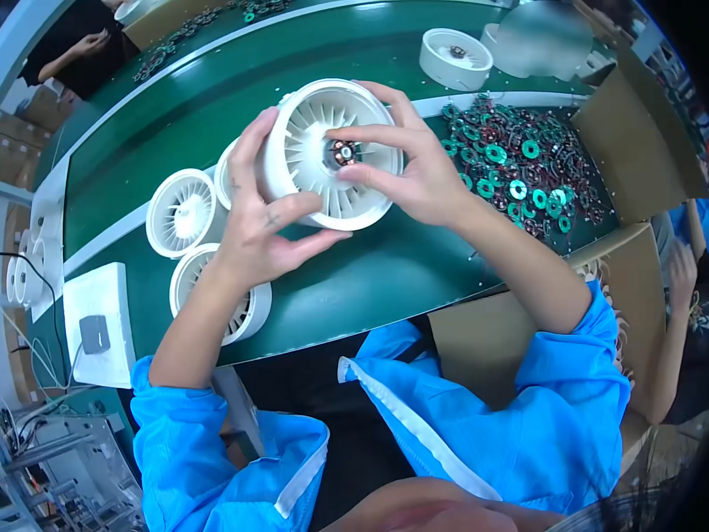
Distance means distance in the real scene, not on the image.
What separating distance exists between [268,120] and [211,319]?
204mm

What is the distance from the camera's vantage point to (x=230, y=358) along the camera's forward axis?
38.3 centimetres

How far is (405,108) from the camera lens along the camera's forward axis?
22.0 centimetres

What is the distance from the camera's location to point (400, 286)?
0.39 m

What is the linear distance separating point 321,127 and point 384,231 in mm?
190

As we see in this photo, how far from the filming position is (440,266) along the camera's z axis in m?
0.39

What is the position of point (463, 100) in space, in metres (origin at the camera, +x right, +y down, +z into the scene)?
(0.204, -0.294, 0.394)

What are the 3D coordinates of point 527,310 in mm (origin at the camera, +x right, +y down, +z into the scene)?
(217, 52, 285)

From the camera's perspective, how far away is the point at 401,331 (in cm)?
51.1

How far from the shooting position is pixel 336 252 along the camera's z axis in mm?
391

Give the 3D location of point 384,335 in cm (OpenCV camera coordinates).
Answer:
(5.7, 13.0, 50.2)

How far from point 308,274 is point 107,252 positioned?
453mm

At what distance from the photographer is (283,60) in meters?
0.43

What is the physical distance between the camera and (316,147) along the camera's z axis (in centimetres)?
22.9

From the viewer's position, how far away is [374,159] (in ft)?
0.94
